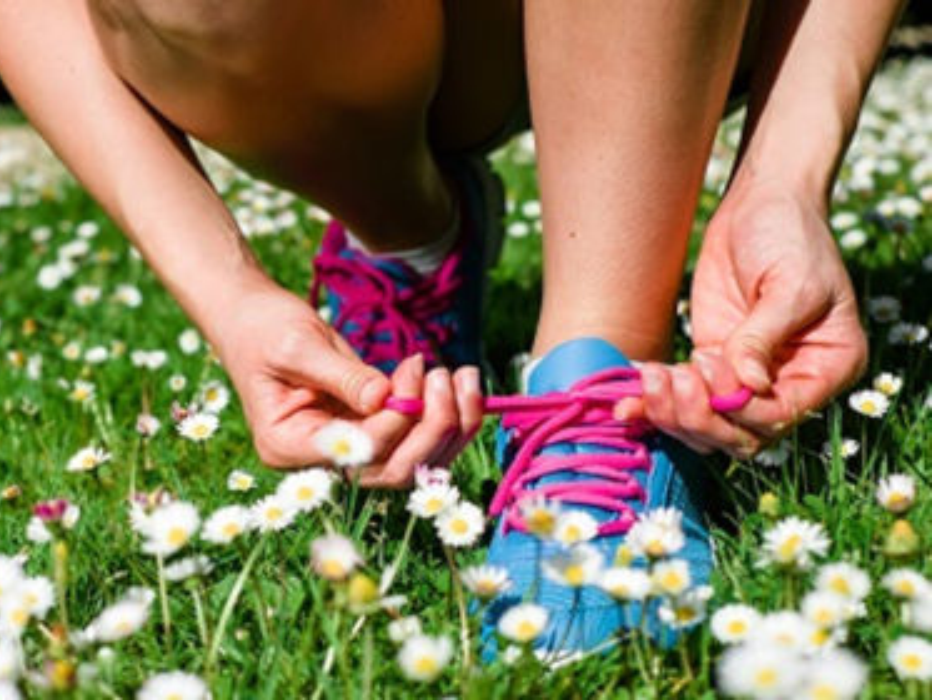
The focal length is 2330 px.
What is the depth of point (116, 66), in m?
1.493
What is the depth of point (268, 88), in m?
1.445
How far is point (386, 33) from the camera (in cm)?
143.6
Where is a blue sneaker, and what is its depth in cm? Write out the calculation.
Pixel: (593, 483)
Opposite edges: (578, 656), (590, 338)
Apparent size = sqrt((590 - 578)^2 + (656 - 338)^2) = 318 px
Real size ≈ 18.0 cm
Depth = focal length * real size / apparent size = 2330 * 18.0 / 318 = 131.9 cm
